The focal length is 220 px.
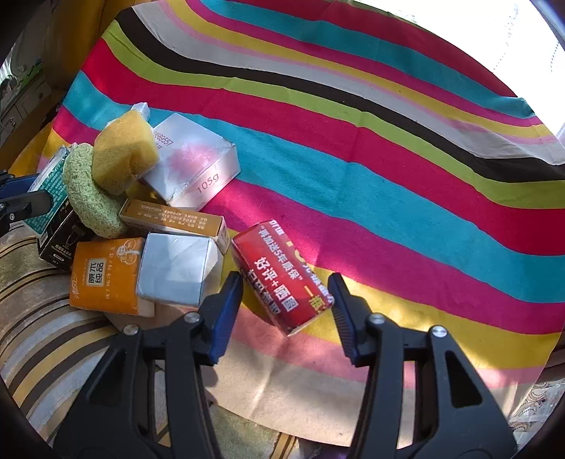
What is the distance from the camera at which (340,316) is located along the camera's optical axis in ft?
0.300

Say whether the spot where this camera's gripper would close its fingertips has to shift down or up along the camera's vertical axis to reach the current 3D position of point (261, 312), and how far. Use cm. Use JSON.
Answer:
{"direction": "down", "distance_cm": 2.2}

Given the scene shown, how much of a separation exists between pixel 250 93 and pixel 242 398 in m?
0.312

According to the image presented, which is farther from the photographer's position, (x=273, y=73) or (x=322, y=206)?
(x=273, y=73)

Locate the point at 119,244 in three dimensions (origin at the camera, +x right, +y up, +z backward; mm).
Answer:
(-111, -17, -113)

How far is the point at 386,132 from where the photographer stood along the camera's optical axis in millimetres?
226

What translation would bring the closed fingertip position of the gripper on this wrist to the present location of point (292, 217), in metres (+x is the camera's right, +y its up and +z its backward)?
(0.004, 0.038, -0.032)

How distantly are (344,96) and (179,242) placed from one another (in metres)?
0.276

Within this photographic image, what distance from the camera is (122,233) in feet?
0.399

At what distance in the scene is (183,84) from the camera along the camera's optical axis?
261 mm

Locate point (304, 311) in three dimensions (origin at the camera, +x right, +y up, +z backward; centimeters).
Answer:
(0.8, -4.1, -9.2)

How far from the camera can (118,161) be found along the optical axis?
0.106 metres

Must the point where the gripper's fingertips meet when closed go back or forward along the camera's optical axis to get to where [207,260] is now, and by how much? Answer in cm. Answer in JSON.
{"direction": "back", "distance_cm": 2.0}

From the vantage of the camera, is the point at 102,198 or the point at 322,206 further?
the point at 322,206

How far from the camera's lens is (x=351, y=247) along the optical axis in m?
0.153

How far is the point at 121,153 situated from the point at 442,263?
260 mm

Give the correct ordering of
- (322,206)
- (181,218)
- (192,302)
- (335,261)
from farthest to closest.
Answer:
(322,206)
(335,261)
(181,218)
(192,302)

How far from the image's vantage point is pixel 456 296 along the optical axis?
0.136 meters

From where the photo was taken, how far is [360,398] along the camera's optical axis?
101 mm

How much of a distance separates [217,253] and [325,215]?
8.5 centimetres

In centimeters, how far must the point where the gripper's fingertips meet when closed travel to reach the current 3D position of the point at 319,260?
3.0

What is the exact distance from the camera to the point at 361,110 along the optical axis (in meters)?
0.245

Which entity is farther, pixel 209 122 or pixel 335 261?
pixel 209 122

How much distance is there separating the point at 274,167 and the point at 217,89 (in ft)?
0.567

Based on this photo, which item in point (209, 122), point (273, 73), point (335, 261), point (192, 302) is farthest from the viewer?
point (273, 73)

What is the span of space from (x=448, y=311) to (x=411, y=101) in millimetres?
327

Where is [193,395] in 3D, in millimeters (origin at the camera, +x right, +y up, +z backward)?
(-25, -48, -41)
